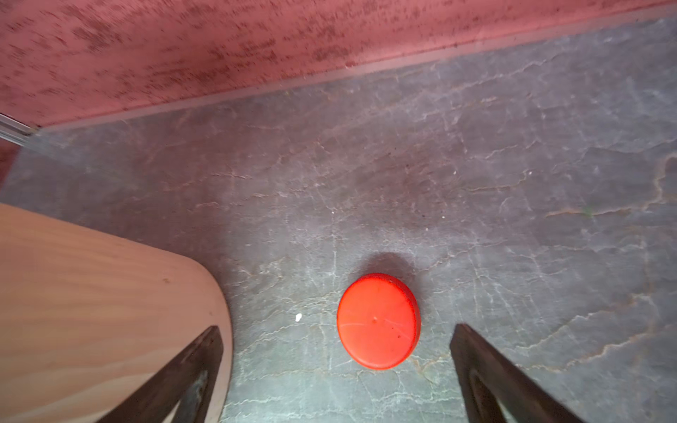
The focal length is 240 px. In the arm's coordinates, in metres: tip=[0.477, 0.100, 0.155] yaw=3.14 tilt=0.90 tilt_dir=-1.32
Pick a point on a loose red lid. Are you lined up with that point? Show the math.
Loose red lid: pixel (378, 321)
Where the gripper would land if lowered straight down: (374, 329)
Offset right in the picture ~ 0.003 m
Offset up in the picture ~ 0.006 m
Picture right, in the arm's axes = (cos(yaw), sin(yaw)) = (cos(3.14), sin(3.14)) = (-1.000, 0.002)
Picture up, in the arm's axes = (-sin(yaw), cos(yaw)) = (-0.002, -1.000)
Move = offset right * picture right + offset up * picture up = 0.003 * (-1.000, 0.002) + 0.006 * (-0.002, -1.000) = (-0.003, -0.006) m
Target = tip + move = (0.477, 0.100) + (-0.003, -0.006) = (0.474, 0.094) m
Length of the move = sqrt((-0.003)**2 + (-0.006)**2) = 0.007 m
Lined up (within 0.02 m)? 0.007 < 0.02, so yes
